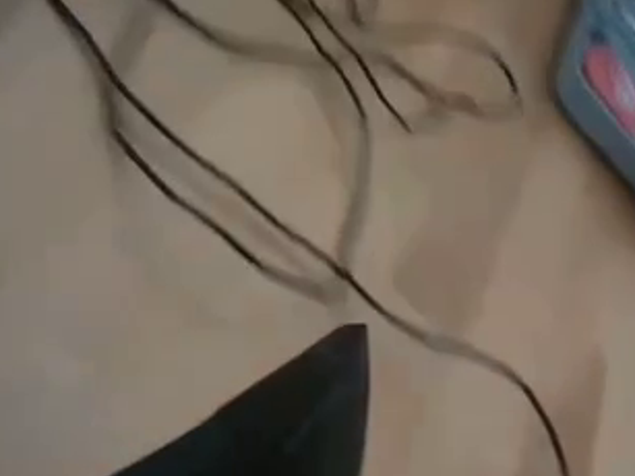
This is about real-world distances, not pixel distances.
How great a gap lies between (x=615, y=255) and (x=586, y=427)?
124 mm

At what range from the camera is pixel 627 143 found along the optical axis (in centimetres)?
38.7

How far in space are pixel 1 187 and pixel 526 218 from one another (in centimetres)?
23.2

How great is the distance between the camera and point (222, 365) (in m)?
0.20

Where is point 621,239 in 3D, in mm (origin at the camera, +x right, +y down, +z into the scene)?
(185, 1, 384)

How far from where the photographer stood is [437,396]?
24.6 cm

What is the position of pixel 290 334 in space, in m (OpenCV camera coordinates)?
(-0.008, 0.031, 0.221)

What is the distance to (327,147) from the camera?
0.27 metres

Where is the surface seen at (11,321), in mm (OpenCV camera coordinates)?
(-72, 20, 178)

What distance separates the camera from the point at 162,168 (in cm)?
22.0

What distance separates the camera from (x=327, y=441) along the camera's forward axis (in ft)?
0.27

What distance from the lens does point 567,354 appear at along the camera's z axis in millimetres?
305

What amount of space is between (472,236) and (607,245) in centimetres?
12.2

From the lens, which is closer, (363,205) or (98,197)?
(98,197)

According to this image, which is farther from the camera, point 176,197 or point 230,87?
point 230,87

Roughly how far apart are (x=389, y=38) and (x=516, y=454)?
7.83 inches

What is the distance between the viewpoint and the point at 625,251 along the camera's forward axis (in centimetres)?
38.2

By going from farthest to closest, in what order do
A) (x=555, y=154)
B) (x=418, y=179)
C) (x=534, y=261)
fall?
(x=555, y=154)
(x=534, y=261)
(x=418, y=179)

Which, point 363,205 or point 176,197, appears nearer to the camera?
point 176,197

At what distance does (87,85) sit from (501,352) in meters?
0.18

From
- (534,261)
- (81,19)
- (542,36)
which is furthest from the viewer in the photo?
(542,36)

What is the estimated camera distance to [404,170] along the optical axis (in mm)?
289

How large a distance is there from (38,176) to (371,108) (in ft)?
0.47
